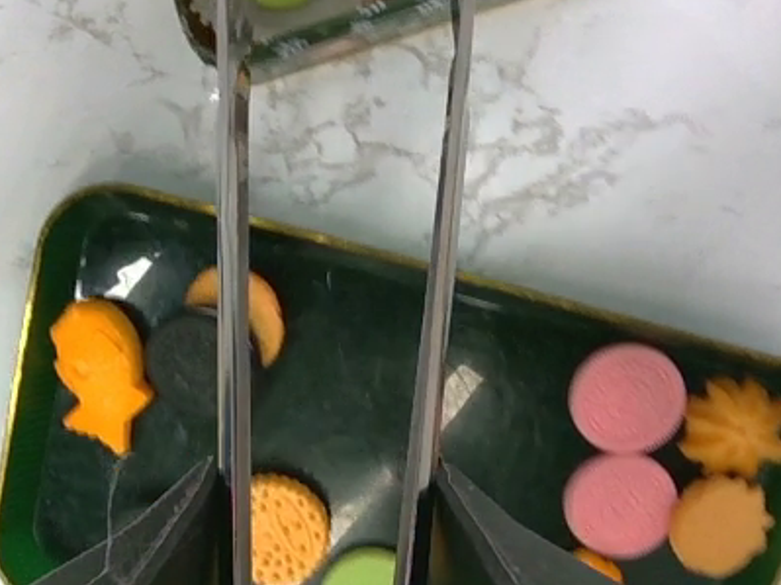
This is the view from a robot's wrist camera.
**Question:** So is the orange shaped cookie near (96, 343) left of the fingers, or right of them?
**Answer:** Left

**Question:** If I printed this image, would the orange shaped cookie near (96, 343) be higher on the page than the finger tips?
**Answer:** Yes

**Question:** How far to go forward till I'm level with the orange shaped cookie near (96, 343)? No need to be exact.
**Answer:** Approx. 12 centimeters

